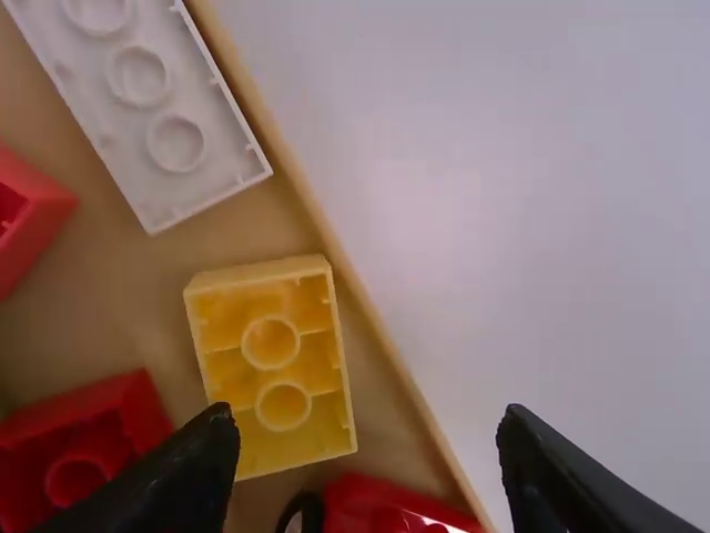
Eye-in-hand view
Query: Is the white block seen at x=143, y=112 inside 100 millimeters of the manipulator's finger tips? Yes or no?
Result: Yes
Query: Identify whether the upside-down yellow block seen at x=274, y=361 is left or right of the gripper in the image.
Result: I'm going with left.
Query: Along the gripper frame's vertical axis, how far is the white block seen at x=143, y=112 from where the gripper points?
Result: It's 6.2 centimeters up.
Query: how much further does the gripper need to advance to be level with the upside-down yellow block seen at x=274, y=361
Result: Roughly 1.3 centimeters ahead of the tips.
